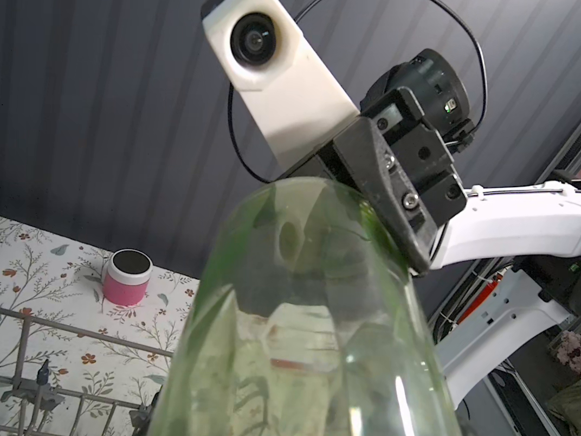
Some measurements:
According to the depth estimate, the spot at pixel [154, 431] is 74 mm from the camera.
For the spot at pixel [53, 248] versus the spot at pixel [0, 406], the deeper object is the spot at pixel [53, 248].
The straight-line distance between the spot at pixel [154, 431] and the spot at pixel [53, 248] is 634 mm.
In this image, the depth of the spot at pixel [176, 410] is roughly 74 mm.
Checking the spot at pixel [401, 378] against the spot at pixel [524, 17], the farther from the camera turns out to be the spot at pixel [524, 17].
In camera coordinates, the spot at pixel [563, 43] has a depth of 586 mm.
